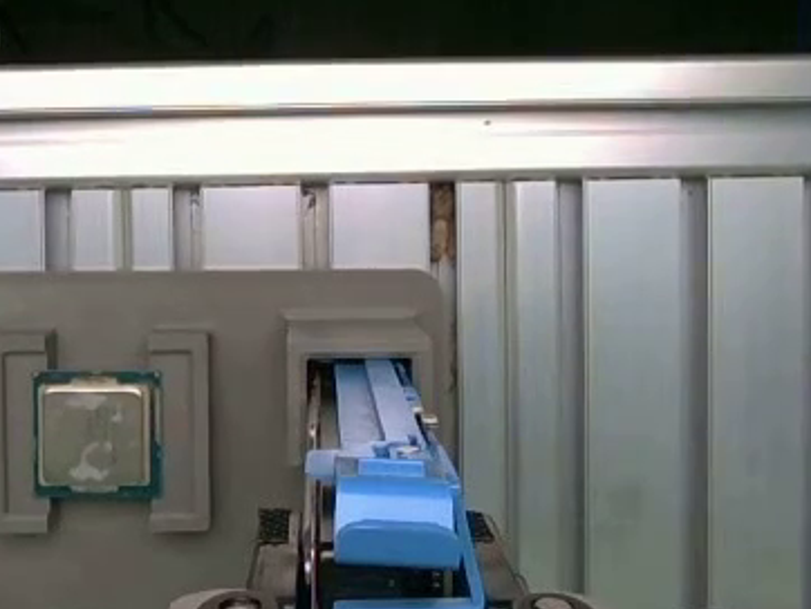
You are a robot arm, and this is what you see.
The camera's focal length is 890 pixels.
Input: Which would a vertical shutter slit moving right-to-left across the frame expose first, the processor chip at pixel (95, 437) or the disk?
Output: The disk.
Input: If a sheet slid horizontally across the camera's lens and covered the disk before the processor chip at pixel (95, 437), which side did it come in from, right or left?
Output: Right.
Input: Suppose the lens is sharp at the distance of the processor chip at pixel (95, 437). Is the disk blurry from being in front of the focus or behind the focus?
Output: In front of the focus.
